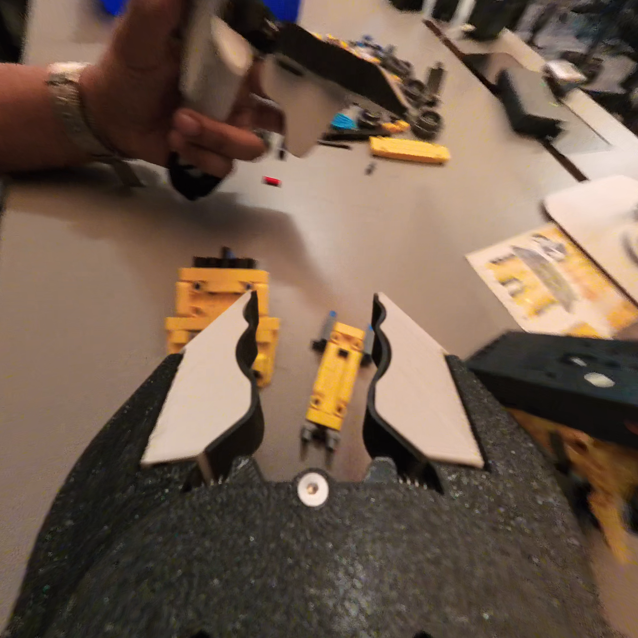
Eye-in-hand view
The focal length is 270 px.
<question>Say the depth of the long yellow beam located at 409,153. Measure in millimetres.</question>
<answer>The z-distance from the camera to the long yellow beam located at 409,153 is 297 millimetres.</answer>
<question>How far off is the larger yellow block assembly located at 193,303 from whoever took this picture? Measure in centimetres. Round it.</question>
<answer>From the lens, the larger yellow block assembly located at 193,303 is about 17 centimetres away.</answer>
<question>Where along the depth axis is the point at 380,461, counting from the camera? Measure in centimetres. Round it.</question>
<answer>From the lens, the point at 380,461 is about 6 centimetres away.</answer>
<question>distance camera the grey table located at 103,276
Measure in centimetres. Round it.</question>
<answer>From the lens, the grey table located at 103,276 is about 20 centimetres away.</answer>
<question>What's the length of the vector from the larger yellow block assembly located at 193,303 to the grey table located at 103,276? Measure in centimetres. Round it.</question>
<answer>The 3D distance between the larger yellow block assembly located at 193,303 and the grey table located at 103,276 comes to 9 centimetres.</answer>
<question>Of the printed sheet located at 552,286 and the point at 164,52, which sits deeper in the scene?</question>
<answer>Out of the printed sheet located at 552,286 and the point at 164,52, the one further from the camera is the printed sheet located at 552,286.</answer>
